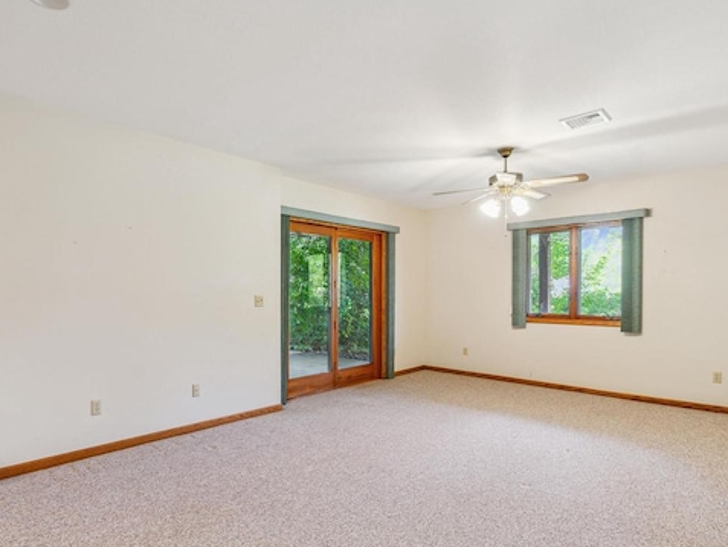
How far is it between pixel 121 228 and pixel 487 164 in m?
3.32

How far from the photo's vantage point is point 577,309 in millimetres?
5578

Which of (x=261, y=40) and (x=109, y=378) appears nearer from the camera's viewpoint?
(x=261, y=40)

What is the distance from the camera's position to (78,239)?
306cm

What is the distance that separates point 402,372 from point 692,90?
14.6 feet

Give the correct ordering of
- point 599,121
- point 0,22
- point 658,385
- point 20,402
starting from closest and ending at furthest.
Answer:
1. point 0,22
2. point 20,402
3. point 599,121
4. point 658,385

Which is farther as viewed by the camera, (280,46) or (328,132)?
(328,132)

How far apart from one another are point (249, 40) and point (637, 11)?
1.77 m

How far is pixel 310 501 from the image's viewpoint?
2.49 meters

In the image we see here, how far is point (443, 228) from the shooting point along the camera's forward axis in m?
6.71

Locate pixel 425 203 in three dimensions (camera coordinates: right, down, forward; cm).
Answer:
(81, -95, 635)

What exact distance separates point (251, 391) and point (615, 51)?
3745mm

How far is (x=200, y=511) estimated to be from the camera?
2341 mm

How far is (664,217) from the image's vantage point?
501 centimetres

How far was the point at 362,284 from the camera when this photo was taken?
19.5 feet

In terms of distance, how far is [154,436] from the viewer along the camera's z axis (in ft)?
11.3

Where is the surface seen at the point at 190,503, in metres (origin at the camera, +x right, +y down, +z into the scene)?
(-1.00, 1.31, 2.42)

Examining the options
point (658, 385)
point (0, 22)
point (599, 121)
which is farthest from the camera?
point (658, 385)

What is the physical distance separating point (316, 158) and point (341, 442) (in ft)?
8.24

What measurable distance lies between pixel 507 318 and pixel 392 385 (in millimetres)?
1752

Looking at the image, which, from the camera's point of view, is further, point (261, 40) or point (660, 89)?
point (660, 89)

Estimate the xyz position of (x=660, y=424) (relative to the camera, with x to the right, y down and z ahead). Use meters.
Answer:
(2.64, 1.37, 4.22)

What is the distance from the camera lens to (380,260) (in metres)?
6.18
